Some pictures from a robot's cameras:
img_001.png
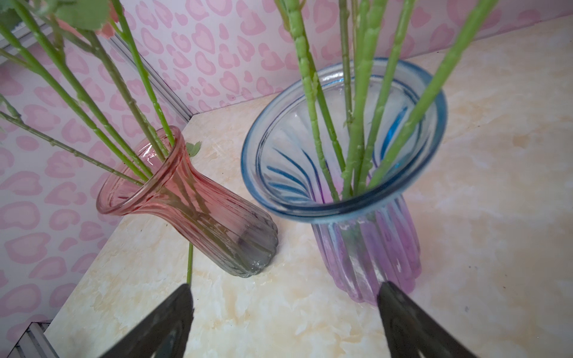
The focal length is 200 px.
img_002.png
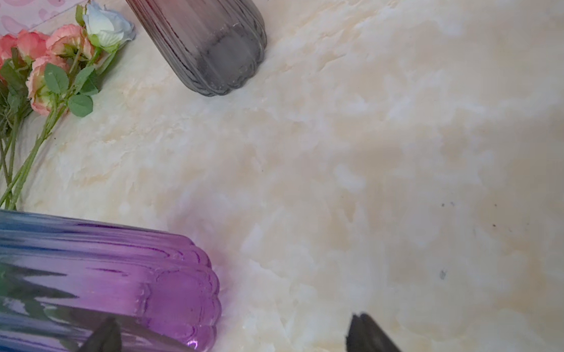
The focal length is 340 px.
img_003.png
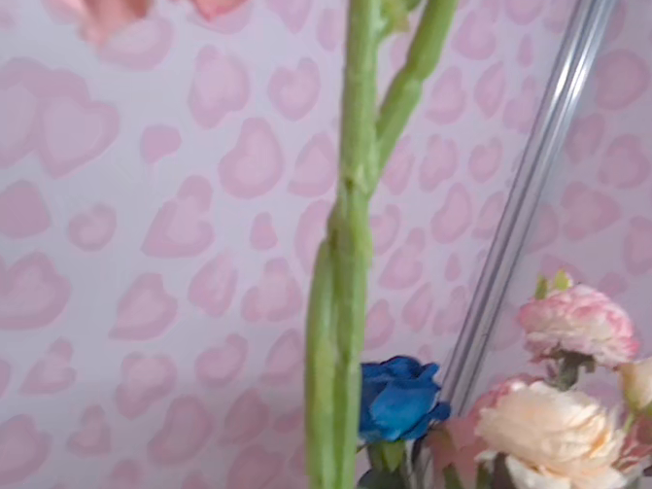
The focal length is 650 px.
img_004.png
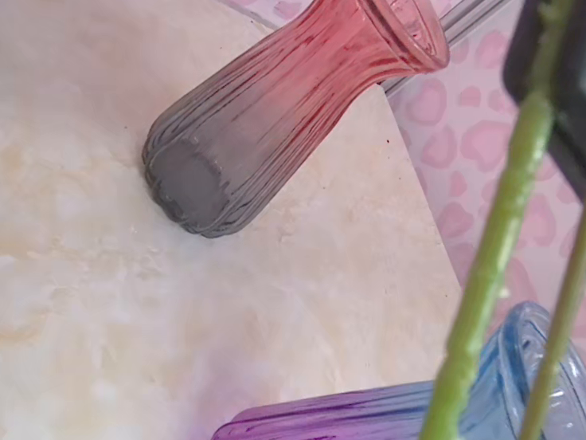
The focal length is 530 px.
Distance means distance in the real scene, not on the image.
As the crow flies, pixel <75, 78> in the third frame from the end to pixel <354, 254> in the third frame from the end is 16.4 in.
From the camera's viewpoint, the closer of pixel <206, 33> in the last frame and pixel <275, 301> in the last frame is pixel <275, 301> in the last frame.
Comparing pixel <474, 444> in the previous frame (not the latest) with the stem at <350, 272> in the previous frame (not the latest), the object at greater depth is pixel <474, 444> in the previous frame (not the latest).
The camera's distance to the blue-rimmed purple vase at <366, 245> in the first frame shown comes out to 5.5 in.
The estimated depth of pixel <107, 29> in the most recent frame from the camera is 18.4 in.
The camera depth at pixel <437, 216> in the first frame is 9.9 in.
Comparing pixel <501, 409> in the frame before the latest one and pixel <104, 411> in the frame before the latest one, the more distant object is pixel <104, 411> in the frame before the latest one.
